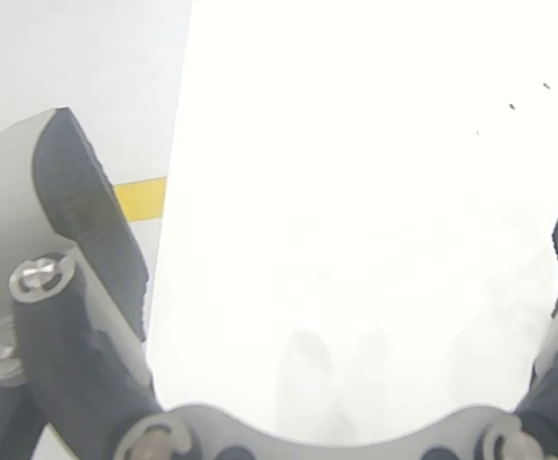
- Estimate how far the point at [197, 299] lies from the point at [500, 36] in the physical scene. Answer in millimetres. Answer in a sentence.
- My estimate is 232 mm.
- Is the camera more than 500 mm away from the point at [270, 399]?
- No.
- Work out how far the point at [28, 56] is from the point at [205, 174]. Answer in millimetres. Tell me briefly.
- Roughly 1628 mm in a straight line.
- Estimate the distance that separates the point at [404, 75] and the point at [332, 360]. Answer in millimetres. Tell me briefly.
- Somewhere around 167 mm.
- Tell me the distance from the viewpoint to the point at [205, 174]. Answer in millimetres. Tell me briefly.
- About 312 mm from the camera.
